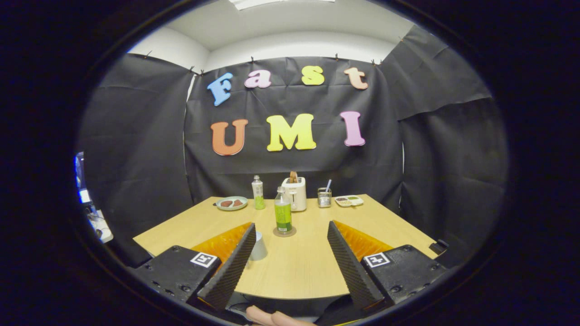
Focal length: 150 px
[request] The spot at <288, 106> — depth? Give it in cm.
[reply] Estimated at 97.1 cm.
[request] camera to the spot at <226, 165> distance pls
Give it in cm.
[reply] That's 99.2 cm.
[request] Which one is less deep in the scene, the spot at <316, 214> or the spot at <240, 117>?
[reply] Closer: the spot at <316, 214>
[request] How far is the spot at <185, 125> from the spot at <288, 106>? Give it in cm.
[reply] Around 89.4 cm, point to point.
